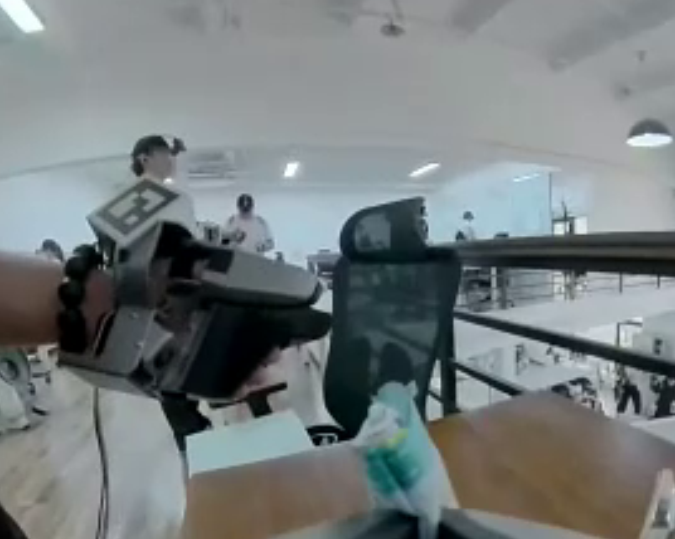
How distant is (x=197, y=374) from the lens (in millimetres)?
278

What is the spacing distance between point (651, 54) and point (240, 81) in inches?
199.13

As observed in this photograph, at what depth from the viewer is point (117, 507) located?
165.3 cm

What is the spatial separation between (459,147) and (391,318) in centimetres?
447.2

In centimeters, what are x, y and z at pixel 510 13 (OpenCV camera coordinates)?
(183.4, -305.9, 374.6)

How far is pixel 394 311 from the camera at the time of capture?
106.1 cm

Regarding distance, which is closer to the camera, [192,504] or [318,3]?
[192,504]

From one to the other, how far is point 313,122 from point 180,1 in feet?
6.322

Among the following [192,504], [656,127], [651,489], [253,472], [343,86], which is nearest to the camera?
[651,489]

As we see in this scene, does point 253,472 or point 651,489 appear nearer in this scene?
point 651,489

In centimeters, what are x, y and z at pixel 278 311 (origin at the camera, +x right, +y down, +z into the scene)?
(-4.2, 2.9, 27.2)

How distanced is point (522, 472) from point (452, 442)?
0.122 m

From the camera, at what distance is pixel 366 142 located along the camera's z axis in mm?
4718

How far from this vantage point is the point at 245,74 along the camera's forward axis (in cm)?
410.5

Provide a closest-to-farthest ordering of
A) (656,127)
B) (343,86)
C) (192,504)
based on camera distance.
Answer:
(192,504) < (656,127) < (343,86)

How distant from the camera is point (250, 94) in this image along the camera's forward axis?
4.202 metres

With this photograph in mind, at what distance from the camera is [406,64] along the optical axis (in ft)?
14.432

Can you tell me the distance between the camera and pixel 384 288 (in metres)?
1.111

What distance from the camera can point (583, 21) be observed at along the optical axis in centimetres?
358.6

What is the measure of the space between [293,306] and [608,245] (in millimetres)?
626

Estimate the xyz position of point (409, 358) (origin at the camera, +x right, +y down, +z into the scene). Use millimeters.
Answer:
(187, 238, 977)

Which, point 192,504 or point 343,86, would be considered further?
point 343,86

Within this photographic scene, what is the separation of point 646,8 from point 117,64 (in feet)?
18.722
